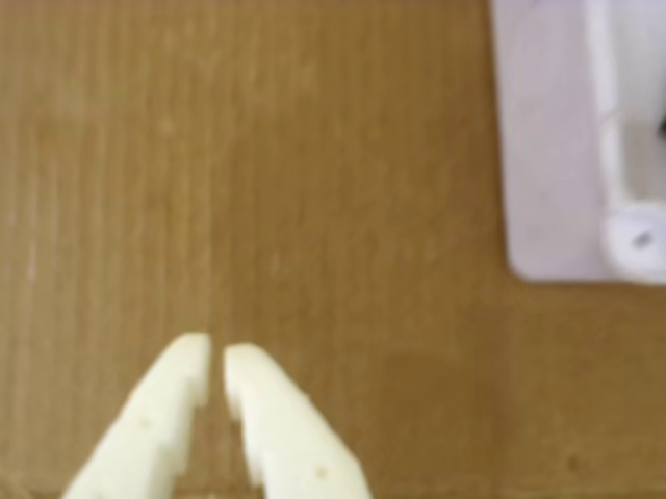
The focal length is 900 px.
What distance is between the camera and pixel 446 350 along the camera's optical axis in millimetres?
168

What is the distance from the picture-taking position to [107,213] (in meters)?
0.169

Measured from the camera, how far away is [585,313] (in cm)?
17.7

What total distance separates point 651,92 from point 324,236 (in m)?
0.079

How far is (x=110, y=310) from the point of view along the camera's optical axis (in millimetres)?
163

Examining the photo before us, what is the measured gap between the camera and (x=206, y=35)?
0.600 ft

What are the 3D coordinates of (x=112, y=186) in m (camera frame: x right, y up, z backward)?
(-0.041, 0.010, -0.171)

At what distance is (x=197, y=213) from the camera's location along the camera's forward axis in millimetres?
170

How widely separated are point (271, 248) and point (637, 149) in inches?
3.13

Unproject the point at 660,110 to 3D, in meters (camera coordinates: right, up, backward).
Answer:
(0.069, 0.028, -0.190)

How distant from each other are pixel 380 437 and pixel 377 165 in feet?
0.171

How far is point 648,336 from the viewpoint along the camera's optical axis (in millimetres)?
179

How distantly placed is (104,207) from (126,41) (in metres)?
0.037

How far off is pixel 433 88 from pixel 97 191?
70 mm

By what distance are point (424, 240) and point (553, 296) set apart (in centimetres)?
2.8

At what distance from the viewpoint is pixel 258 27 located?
0.604 ft

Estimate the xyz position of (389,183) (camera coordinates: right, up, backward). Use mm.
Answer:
(11, 11, -174)

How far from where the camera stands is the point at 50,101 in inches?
6.95
